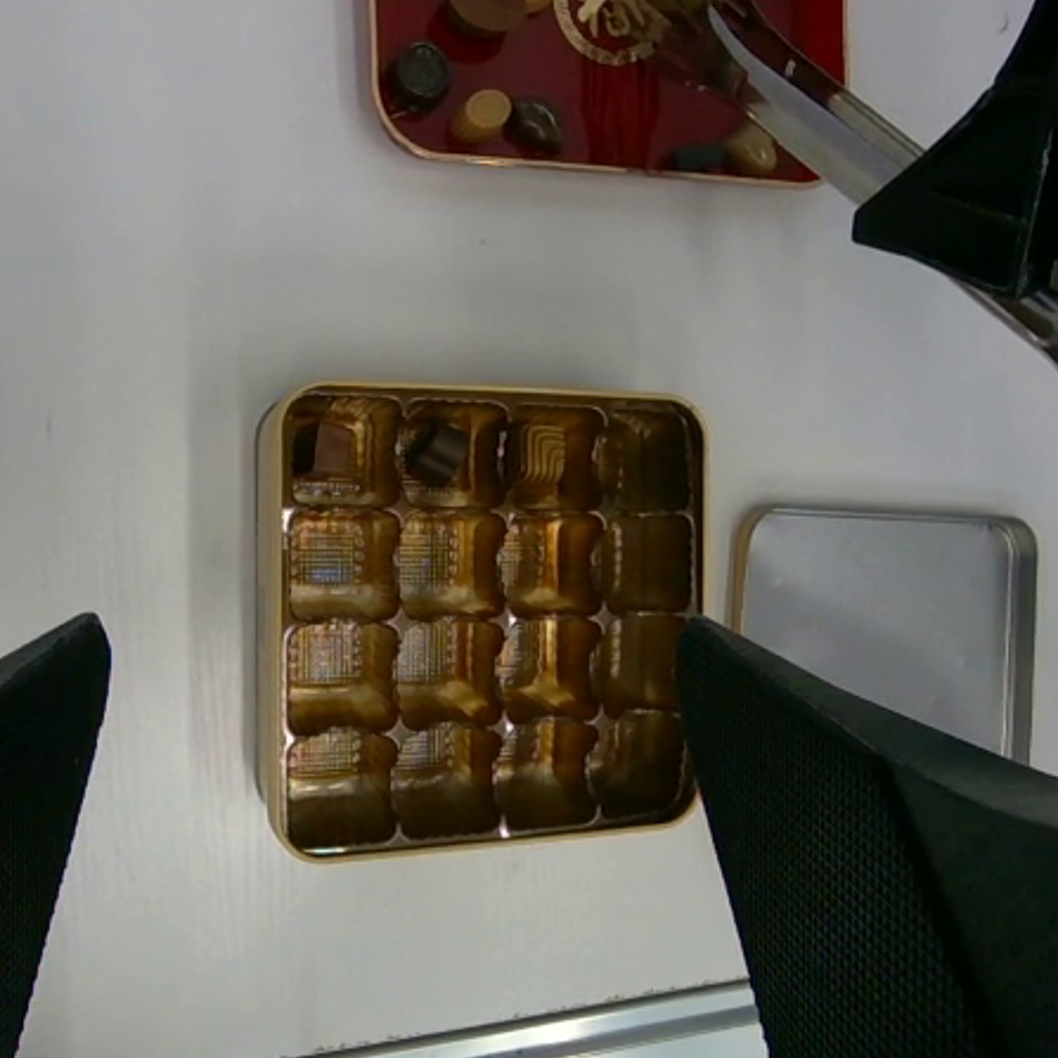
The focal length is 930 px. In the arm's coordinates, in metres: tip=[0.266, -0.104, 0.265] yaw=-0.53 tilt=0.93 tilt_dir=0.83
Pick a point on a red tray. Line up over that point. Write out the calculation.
Red tray: at (628, 117)
Going straight down, the gripper lands at: (236, 585)
Gap right in the image: about 0.178 m
Gap up in the image: about 0.216 m
Image right, in the arm's axes = (cos(yaw), sin(yaw)) = (cos(-0.53), sin(-0.53)) = (0.863, -0.506)
Image up, in the arm's axes = (-sin(yaw), cos(yaw)) = (0.506, 0.863)
Move = gap right * image right + gap up * image up = 0.178 * (0.863, -0.506) + 0.216 * (0.506, 0.863) = (0.263, 0.096) m
New position = tip + move = (0.266, -0.104) + (0.263, 0.096) = (0.529, -0.008) m
Distance to move = sqrt(0.263^2 + 0.096^2) = 0.280 m
Lined up to begin with (within 0.02 m)? 0.280 >= 0.02, so no
